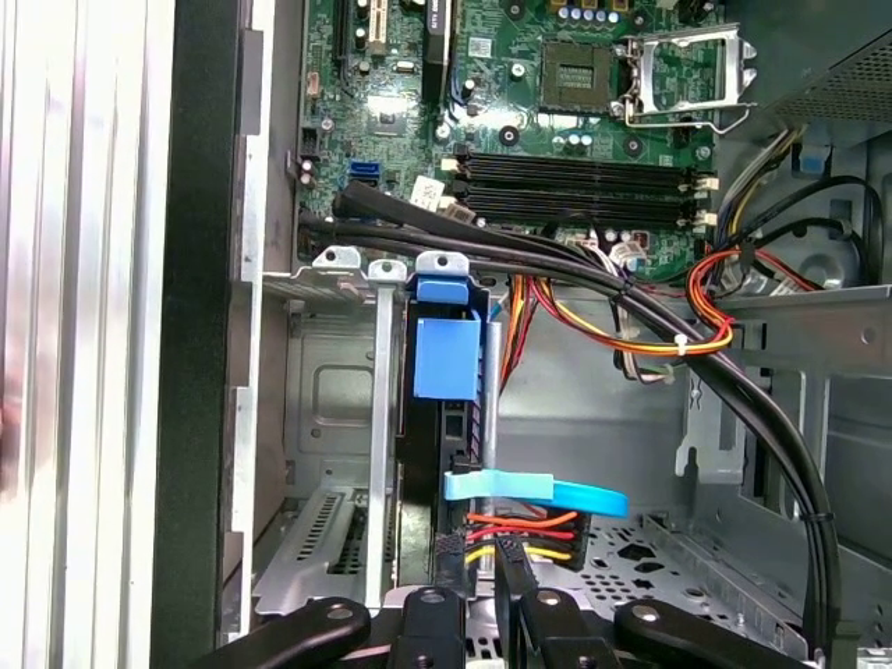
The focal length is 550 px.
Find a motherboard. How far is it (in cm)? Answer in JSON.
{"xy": [471, 108], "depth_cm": 32.0}
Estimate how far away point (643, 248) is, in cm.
32.3
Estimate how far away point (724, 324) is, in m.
0.260
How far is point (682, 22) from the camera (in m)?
0.328
